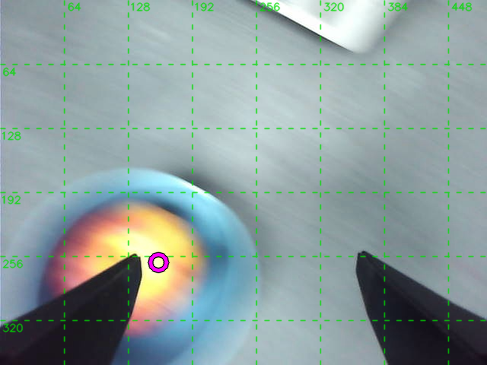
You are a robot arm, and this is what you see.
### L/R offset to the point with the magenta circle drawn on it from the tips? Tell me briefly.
2.0 in left, roughly.

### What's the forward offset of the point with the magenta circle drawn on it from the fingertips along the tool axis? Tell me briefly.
Approx. 2.1 in.

